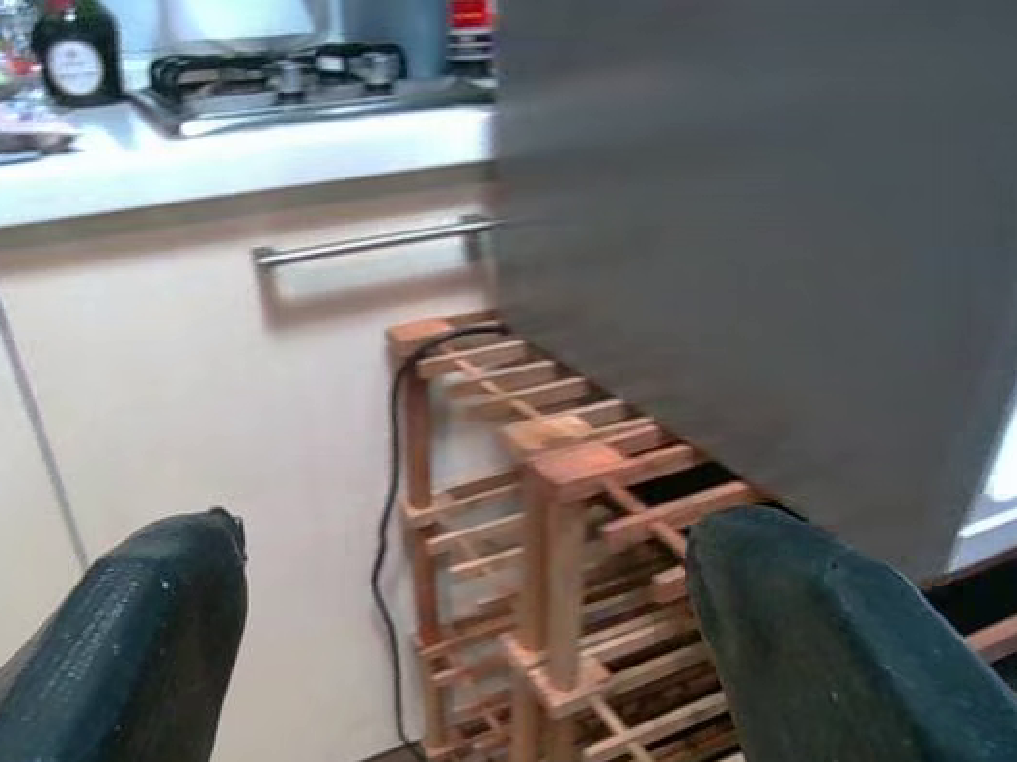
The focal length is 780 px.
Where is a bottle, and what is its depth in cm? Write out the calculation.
Pixel: (74, 39)
Opposite edges: (36, 55), (118, 50)
Apparent span = √((118 - 36)² + (55 - 50)²) = 82 px
Real span ≈ 9.0 cm
Depth = focal length × real span / apparent span = 780 × 9.0 / 82 = 85.6 cm
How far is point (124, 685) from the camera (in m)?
0.06
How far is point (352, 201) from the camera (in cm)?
61.1
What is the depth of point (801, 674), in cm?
7.4
